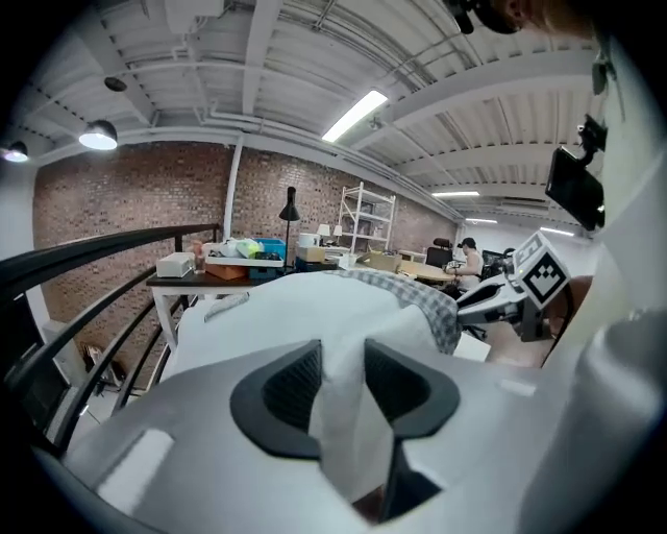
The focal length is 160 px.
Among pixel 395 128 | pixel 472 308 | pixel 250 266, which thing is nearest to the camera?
pixel 472 308

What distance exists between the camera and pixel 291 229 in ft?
9.594

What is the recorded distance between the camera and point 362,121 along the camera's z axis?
2082 mm

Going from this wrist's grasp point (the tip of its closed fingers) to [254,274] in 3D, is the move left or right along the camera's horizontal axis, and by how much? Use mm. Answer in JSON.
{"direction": "left", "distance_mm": 435}

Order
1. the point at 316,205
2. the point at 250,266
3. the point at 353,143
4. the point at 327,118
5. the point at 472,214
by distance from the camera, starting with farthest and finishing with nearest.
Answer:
the point at 472,214 → the point at 316,205 → the point at 353,143 → the point at 327,118 → the point at 250,266

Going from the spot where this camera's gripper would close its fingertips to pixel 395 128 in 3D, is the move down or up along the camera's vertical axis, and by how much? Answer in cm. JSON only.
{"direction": "up", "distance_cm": 193.6}

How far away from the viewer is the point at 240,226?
97.15 inches

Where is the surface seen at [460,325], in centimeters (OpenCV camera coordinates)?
(20.8, 10.6, 21.9)

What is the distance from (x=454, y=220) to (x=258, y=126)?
7.137 metres

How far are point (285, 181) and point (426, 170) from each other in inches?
117.96

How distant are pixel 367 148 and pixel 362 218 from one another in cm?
156.5

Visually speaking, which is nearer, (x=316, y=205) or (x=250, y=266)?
(x=250, y=266)

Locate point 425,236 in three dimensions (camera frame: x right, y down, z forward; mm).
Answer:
(3042, -955, 5039)

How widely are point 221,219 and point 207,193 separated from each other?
0.511m

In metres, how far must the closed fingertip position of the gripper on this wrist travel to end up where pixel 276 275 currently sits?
0.805

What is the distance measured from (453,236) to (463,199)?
2206 millimetres

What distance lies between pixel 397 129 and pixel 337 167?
1539 mm

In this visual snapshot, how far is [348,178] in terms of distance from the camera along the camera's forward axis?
324.4 cm

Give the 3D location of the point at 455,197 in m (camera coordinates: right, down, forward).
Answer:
(3.900, -2.190, 4.296)

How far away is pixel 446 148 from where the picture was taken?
2310 millimetres

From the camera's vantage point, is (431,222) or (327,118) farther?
(431,222)

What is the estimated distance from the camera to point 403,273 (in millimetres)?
1318

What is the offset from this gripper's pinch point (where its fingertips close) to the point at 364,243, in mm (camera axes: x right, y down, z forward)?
(635, -550, 3714)

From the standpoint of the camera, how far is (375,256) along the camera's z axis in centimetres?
133.8

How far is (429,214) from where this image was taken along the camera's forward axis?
4934 mm

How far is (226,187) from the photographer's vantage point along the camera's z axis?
2.205 metres

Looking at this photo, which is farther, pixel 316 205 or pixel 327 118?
pixel 316 205
